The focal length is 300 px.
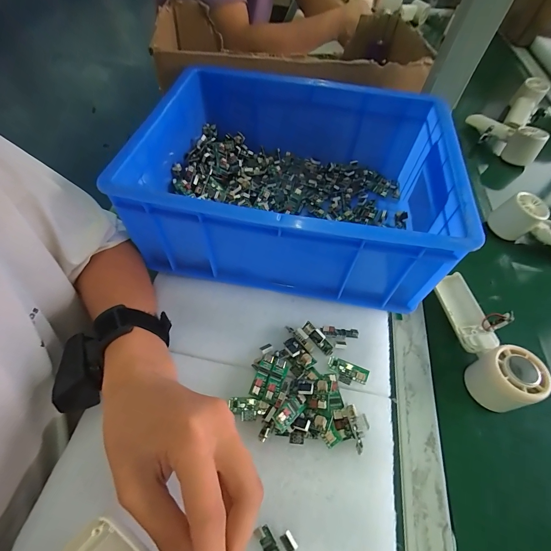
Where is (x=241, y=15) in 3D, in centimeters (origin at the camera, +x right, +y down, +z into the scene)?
(-8.1, -62.3, 71.6)

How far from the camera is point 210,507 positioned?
155 millimetres

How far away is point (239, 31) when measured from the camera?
29.49 inches

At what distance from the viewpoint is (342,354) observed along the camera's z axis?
304 millimetres

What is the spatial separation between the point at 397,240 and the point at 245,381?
18.8cm

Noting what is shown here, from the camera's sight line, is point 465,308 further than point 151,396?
Yes

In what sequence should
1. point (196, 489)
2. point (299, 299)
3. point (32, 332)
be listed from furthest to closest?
point (299, 299) → point (32, 332) → point (196, 489)

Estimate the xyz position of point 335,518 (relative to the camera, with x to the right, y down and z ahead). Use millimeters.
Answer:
(47, 191, 235)

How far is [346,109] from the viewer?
0.406 m

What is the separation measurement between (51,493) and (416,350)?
380mm

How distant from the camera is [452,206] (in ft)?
0.925

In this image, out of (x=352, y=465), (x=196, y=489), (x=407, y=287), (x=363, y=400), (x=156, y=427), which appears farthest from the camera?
(x=407, y=287)

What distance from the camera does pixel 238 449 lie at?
180 mm

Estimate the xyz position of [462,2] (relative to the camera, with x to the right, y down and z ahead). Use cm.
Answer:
(21.0, -30.5, 33.5)

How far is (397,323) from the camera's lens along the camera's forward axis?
37.2cm

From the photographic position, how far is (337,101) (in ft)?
1.310

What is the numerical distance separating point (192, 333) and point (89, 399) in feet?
0.336

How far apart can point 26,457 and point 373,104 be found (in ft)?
1.701

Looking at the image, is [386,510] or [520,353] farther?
[520,353]

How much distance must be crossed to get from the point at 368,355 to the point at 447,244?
0.437ft

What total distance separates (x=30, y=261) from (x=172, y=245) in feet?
0.393

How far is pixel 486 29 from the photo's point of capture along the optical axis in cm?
32.9

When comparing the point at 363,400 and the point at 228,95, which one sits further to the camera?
the point at 228,95
